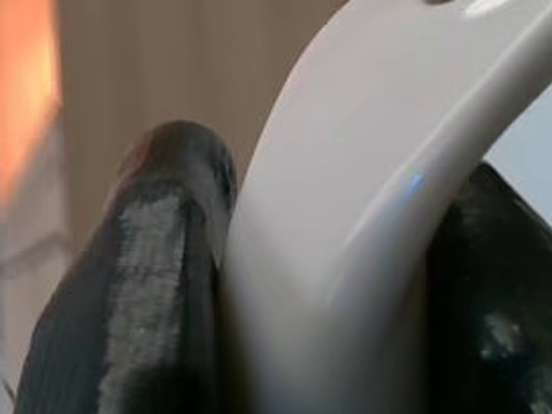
<question>hey which is further back, the point at (407, 349) or the point at (199, 11)
Reply in plain English.</question>
<answer>The point at (199, 11), by depth.</answer>
<question>From the camera, how far is the point at (250, 312)? I need it in inches. Reply in plain English.</question>
<answer>Its depth is about 2.6 in.</answer>
<question>Quick one: depth of the point at (130, 53)? I need it in inches. Reply in plain English.</question>
<answer>Somewhere near 32.4 in.</answer>
<question>depth of the point at (78, 121)
I need it in inches. Reply in plain English.</question>
<answer>Close to 31.5 in.</answer>
<question>Distance of the point at (112, 84) from the lens? I need it in inches. Reply in plain English.</question>
<answer>The point at (112, 84) sits about 32.1 in away.</answer>
<question>Straight-line distance, the point at (407, 349) to the point at (112, 84)? I need it in inches. Reply in plain English.</question>
<answer>Estimated: 31.3 in.</answer>
